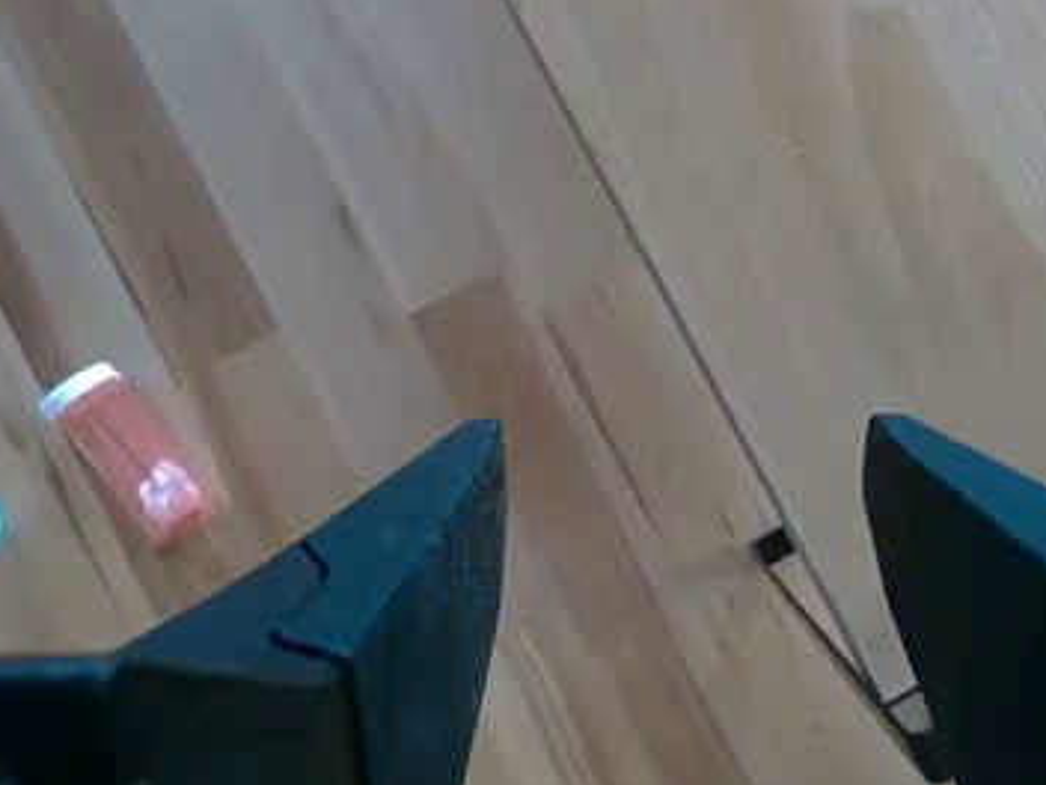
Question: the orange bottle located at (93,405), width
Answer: Around 2.8 centimetres

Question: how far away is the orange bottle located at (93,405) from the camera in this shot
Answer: Around 35.1 centimetres

